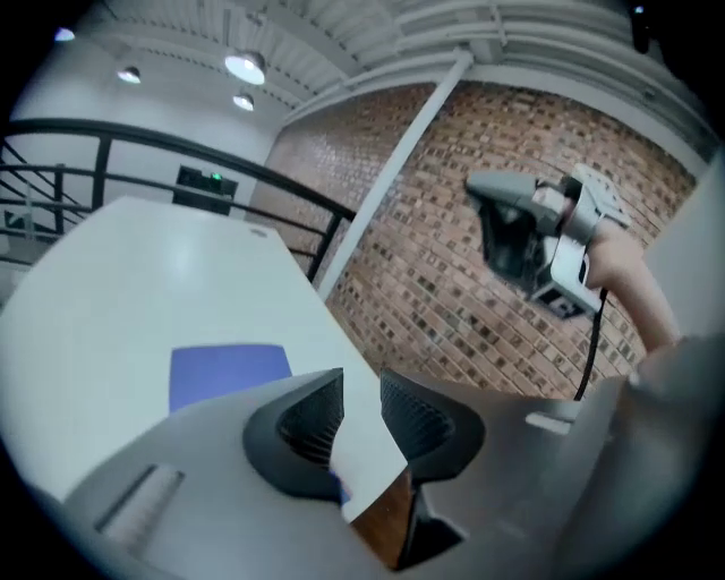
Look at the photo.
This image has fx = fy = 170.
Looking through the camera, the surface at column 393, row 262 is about 104.9cm away.
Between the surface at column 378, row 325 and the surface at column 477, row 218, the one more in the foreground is the surface at column 477, row 218.
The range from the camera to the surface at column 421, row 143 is 94.6cm.
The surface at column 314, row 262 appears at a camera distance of 126.1cm.
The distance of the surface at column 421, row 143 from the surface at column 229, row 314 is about 141.7cm.
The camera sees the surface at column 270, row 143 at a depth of 396.3cm.
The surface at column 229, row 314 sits 23.3cm from the camera.
